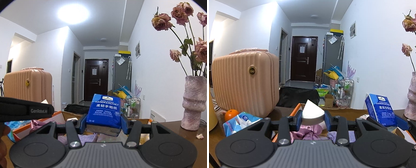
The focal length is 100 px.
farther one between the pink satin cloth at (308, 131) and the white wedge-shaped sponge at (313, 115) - the pink satin cloth
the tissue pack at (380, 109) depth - 144 millimeters
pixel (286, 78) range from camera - 4218 millimeters
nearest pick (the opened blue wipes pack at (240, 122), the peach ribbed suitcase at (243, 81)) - the opened blue wipes pack
